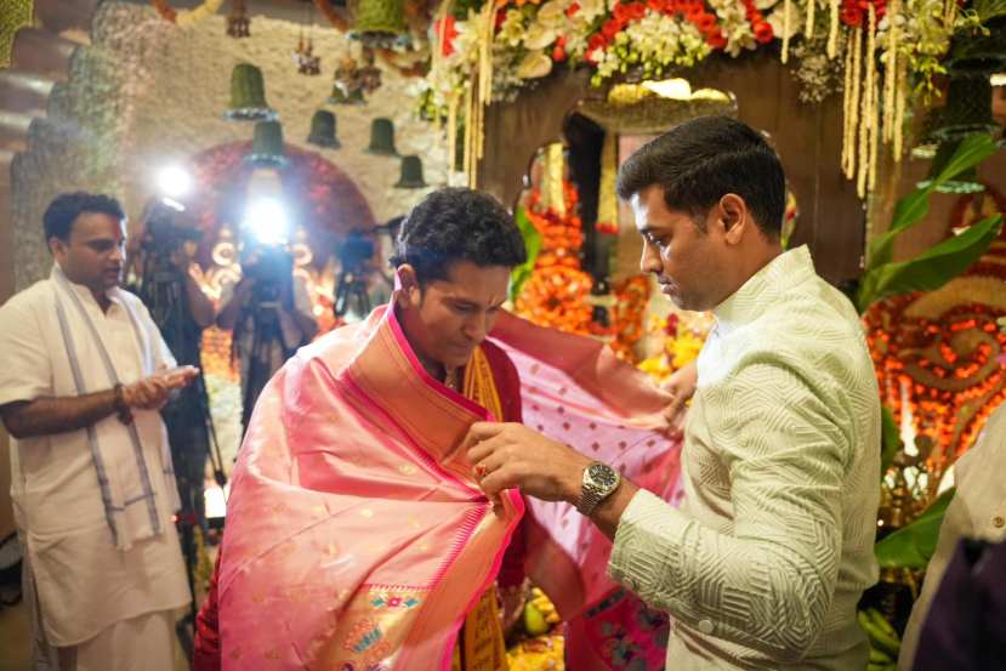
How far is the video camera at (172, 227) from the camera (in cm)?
295.3
